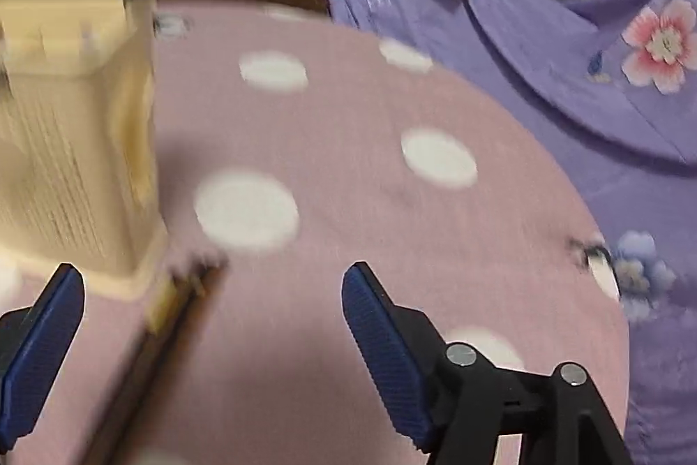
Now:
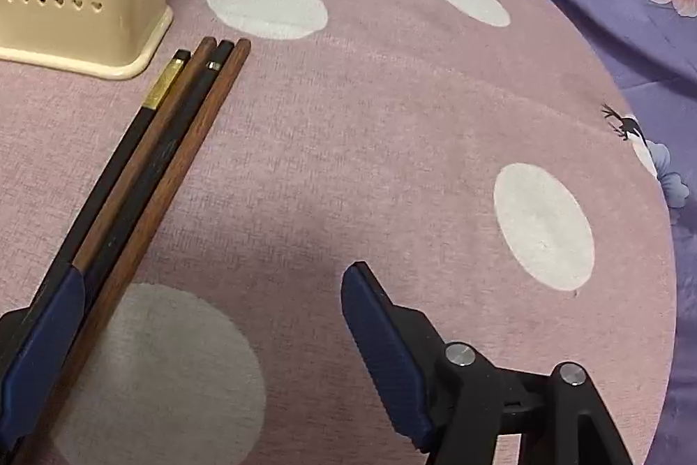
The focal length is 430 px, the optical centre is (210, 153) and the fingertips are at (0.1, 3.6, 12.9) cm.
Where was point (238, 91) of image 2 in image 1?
[218, 308]
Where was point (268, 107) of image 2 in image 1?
[241, 319]
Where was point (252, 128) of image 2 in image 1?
[228, 339]
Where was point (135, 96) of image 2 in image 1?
[139, 313]
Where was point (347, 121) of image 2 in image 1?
[306, 324]
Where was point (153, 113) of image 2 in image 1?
[154, 335]
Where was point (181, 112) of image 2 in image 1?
[173, 330]
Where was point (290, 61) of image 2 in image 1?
[262, 273]
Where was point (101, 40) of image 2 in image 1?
[109, 267]
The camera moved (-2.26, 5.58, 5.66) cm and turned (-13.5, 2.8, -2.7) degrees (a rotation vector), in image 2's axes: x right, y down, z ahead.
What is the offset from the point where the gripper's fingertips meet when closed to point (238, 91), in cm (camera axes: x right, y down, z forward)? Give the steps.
Same point in image 1: (218, 308)
Lens distortion: small
Corrected for the turn = (218, 308) rotated by (13.5, -2.8, 2.7) degrees = (192, 200)
Shift in y = 200 − 91 = 109 px
Pixels from centre = 200 − 153 = 47 px
Depth = (focal length × move down − pixels from centre × move ahead) ÷ shift = (430 × 5.58 − 47 × 5.66) ÷ 109 = (2399.4 − 266.02) ÷ 109 = 2133.38 ÷ 109 = 19.6 cm
Right of the camera = (x − centre x) × depth ÷ focal length = (238 − 210) × 19.6 ÷ 430 = 1.3 cm
Down from the camera = (y − centre y) × depth ÷ focal length = (91 − 153) × 19.6 ÷ 430 = -2.8 cm
Offset = (right, down, depth) − fingertips = (1.3, -2.8, 19.6) − (0.1, 3.6, 12.9) = (1.2, -6.4, 6.7) cm
Between the fingers? no
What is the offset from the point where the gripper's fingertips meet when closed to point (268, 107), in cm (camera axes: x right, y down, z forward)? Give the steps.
Same point in image 1: (241, 319)
Lens distortion: too large to triangulate
Estimated depth ≈ 18.6 cm
Right of the camera = (x − centre x) × depth ÷ focal length = (268 − 210) × 18.6 ÷ 430 = 2.5 cm
Down from the camera = (y − centre y) × depth ÷ focal length = (107 − 153) × 18.6 ÷ 430 = -2.0 cm
Offset = (right, down, depth) − fingertips = (2.5, -2.0, 18.6) − (0.1, 3.6, 12.9) = (2.4, -5.6, 5.7) cm
Between the fingers? no
